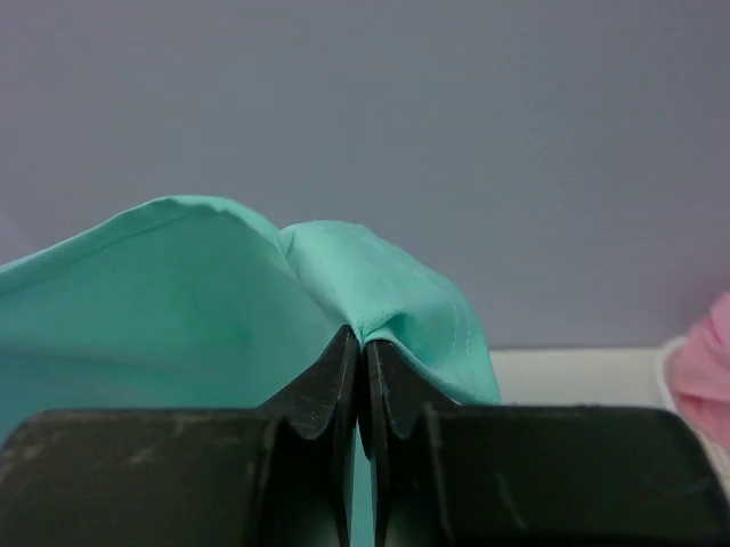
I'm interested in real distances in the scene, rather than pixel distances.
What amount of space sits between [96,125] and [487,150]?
494mm

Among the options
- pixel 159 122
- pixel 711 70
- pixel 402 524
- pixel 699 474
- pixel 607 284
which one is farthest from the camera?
pixel 607 284

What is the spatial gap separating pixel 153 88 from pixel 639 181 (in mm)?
579

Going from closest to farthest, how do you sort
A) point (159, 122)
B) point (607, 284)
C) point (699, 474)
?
point (699, 474) < point (159, 122) < point (607, 284)

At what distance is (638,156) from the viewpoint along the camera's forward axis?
1.625 feet

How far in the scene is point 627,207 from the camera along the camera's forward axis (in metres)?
0.539

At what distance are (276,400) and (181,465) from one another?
0.056m

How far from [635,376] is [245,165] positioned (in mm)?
600

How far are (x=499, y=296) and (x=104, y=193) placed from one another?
0.598 m

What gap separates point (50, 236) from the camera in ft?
2.386

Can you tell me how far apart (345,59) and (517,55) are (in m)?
0.175

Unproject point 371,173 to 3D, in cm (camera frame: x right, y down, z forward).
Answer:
(1.1, -12.2, 56.0)

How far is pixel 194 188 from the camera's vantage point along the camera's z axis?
0.618 m

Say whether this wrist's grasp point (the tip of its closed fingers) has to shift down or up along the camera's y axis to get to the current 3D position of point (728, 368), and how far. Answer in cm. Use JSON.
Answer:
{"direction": "down", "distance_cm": 9.3}

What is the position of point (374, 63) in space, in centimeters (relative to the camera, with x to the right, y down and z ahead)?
(1.3, -21.9, 46.9)

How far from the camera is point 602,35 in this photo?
16.58 inches

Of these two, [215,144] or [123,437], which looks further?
[215,144]

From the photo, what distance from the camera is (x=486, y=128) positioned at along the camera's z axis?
1.639 ft

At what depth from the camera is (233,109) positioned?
1.739ft

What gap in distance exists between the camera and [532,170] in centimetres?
52.4

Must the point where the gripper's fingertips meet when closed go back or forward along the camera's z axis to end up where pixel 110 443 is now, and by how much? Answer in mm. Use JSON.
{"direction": "back", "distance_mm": 118}

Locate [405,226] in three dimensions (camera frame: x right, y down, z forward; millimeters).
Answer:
(58, -62, 607)

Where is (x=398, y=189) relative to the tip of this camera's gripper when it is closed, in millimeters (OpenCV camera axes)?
(48, -123, 422)

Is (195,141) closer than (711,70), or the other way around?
(711,70)

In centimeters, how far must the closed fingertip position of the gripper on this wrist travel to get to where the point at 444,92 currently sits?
40.3

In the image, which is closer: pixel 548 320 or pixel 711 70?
pixel 711 70

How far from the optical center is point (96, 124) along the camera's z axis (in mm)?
572
